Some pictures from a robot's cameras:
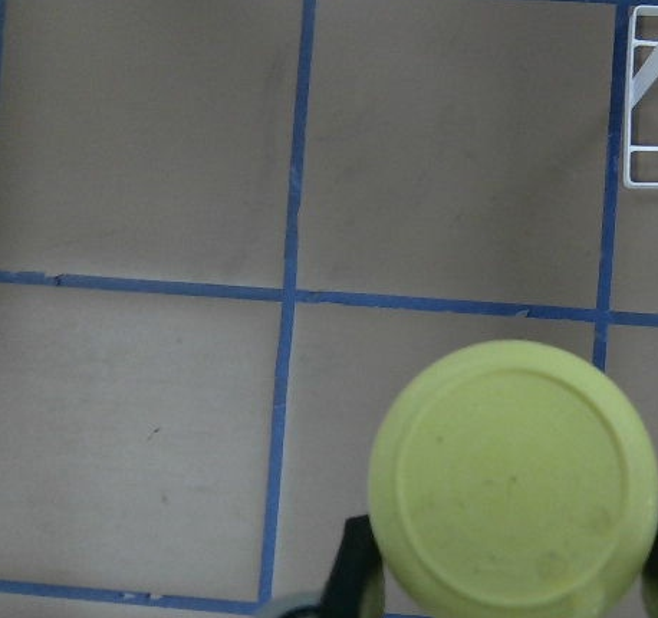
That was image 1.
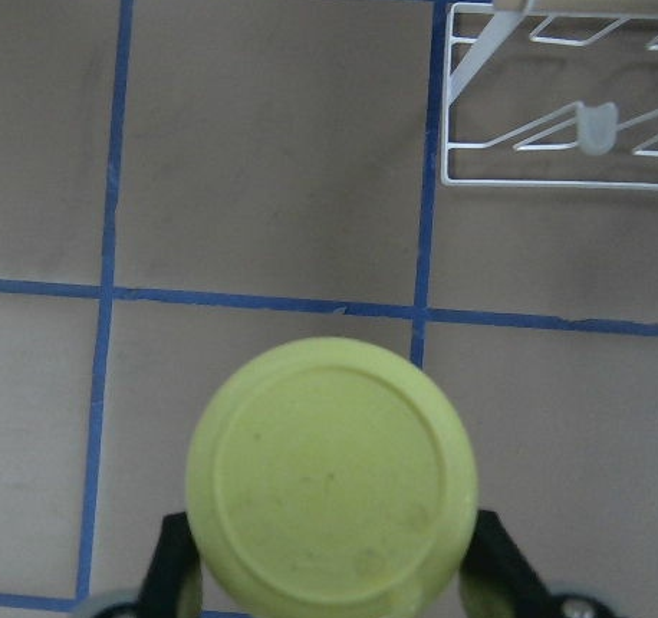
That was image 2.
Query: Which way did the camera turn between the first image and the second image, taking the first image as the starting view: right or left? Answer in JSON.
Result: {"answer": "right"}
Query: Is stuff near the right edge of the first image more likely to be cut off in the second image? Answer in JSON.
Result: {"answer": "no"}
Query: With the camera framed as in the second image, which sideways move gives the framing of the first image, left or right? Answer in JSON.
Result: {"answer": "left"}
